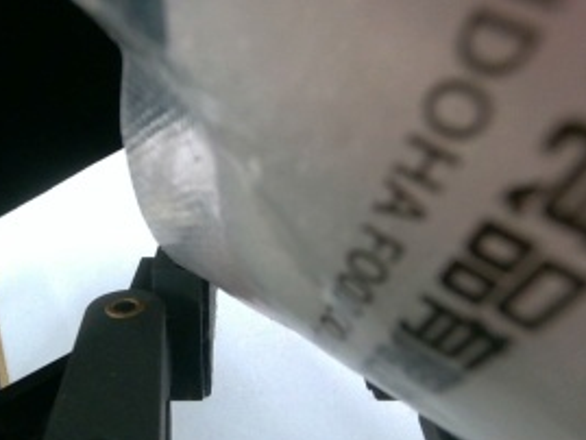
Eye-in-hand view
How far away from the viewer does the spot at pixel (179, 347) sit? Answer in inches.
3.5 in
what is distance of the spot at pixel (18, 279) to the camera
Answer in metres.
0.314 m
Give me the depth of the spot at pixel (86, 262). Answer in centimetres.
31.0 cm
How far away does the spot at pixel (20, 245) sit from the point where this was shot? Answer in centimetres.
33.9 cm
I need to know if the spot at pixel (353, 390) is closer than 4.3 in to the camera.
No
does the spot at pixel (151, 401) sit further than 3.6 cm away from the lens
Yes
